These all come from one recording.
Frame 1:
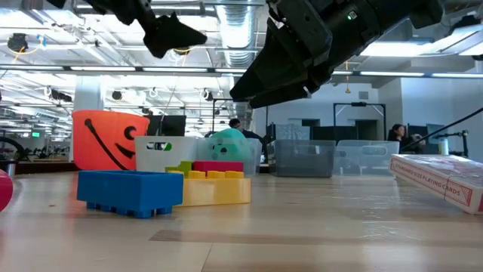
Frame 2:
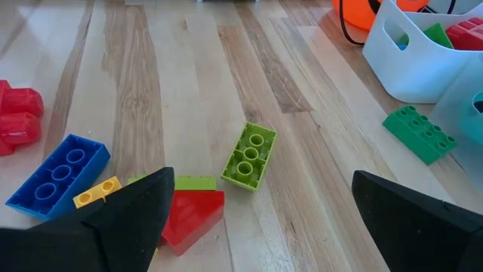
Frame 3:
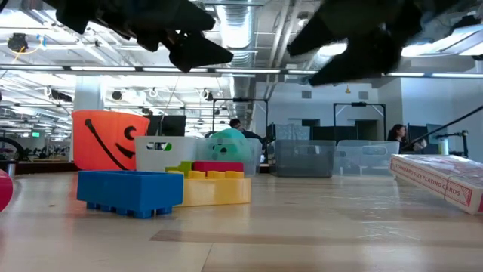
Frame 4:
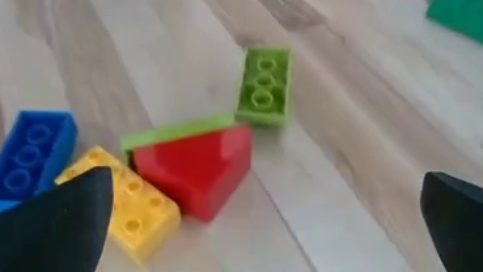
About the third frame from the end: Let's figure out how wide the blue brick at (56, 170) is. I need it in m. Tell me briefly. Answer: Just about 0.037 meters.
